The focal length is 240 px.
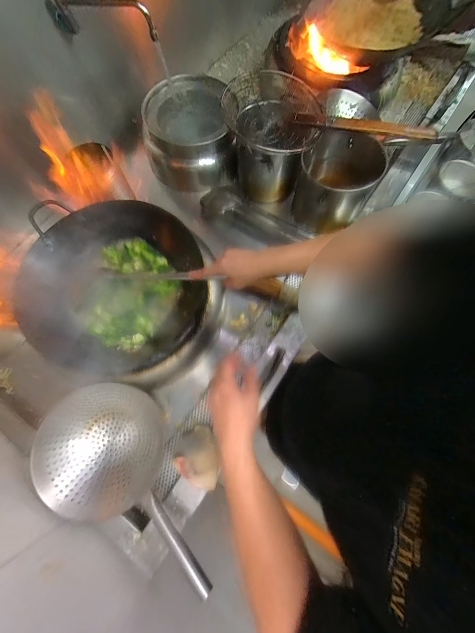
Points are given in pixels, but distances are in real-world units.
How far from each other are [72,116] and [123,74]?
28.0 centimetres

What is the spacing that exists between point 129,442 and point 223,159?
93.3 cm

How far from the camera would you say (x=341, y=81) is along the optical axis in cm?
88.2

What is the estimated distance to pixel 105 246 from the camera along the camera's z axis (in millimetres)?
685

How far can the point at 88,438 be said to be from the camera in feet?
2.074

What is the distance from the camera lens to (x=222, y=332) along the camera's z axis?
0.744 metres

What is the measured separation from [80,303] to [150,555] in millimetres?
628

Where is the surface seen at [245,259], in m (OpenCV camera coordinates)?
(0.015, -0.110, 0.465)

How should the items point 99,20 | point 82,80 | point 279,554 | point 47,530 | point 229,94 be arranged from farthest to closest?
point 82,80 → point 99,20 → point 229,94 → point 47,530 → point 279,554

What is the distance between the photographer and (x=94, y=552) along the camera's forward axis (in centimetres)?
53.7

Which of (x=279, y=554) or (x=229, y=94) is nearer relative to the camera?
(x=279, y=554)

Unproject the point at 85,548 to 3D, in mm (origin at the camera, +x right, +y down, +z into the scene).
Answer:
(-334, 511, 528)

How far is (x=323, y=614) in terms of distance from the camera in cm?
26.7

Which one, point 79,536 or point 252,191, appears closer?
point 79,536

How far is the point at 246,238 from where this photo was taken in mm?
882

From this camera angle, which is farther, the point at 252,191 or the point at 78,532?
the point at 252,191

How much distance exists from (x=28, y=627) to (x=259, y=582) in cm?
43.2

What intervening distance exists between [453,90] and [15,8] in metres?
1.546

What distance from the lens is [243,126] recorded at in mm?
752

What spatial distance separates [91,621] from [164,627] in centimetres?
15.8

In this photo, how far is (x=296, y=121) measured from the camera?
709 mm

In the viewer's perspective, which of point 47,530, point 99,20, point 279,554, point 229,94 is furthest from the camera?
point 99,20

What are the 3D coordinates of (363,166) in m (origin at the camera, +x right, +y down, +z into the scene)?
(0.404, -0.482, 0.772)
